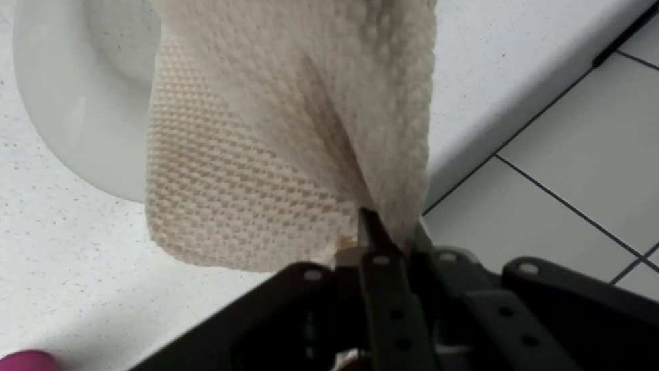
If I'm looking through this camera, how far away is the spot at pixel <56, 89>?

29.0 centimetres.

does the spot at pixel <4, 309> sit closer to the lens than the spot at pixel <595, 79> does
Yes or no?

Yes.

Between the spot at pixel <537, 25> and the spot at pixel <56, 89>, how far is it?

46.1 centimetres.

Distance from camera: which is greater, the spot at pixel <132, 92> or the spot at pixel <375, 227>?

The spot at pixel <132, 92>.

Hey, which is nearer the camera, the spot at pixel <537, 25> or the spot at pixel <347, 76>?

The spot at pixel <347, 76>.

